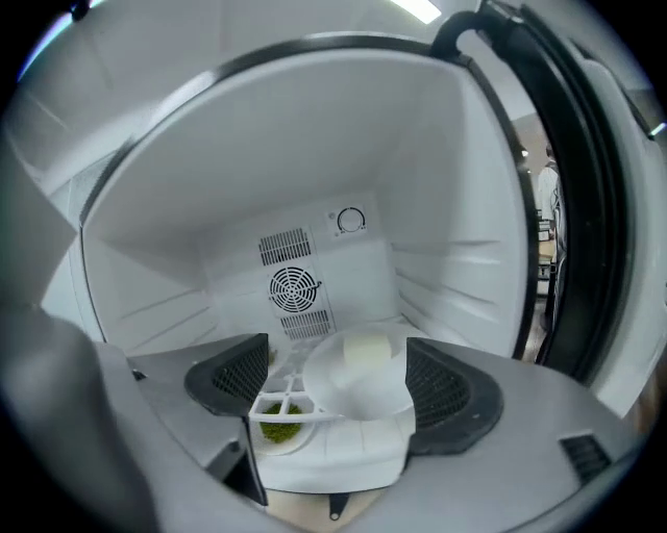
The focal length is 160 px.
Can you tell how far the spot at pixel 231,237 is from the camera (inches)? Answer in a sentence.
I'd say 10.0 inches.
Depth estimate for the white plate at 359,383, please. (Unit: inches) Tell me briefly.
About 5.4 inches.
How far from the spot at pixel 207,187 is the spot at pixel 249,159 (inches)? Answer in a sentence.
They're about 2.2 inches apart.
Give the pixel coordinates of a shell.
This photo doesn't show any shell.
